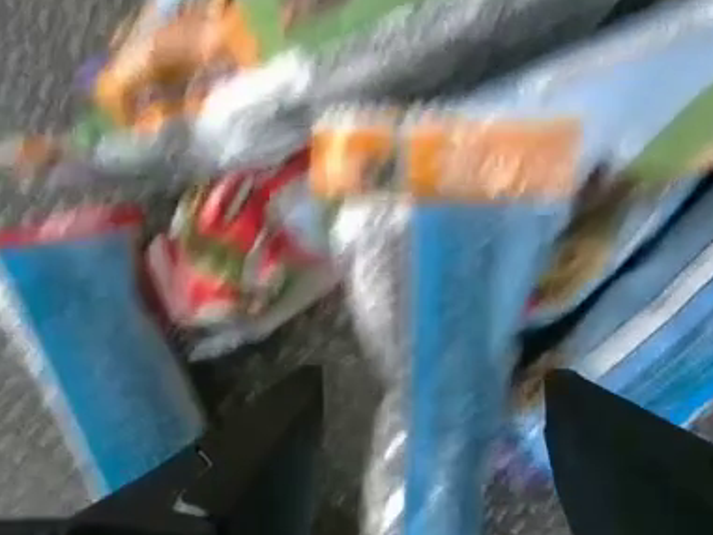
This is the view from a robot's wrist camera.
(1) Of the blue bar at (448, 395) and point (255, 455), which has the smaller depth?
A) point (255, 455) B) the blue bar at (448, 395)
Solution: A)
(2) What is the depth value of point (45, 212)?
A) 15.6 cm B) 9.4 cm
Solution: A)
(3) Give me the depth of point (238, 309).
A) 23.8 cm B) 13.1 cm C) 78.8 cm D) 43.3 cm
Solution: B)
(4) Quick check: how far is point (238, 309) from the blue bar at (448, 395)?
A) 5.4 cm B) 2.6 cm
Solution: A)
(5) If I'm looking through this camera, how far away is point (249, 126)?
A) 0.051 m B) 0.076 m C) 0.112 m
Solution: C)
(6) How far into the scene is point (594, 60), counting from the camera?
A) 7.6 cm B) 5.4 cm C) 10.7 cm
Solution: C)
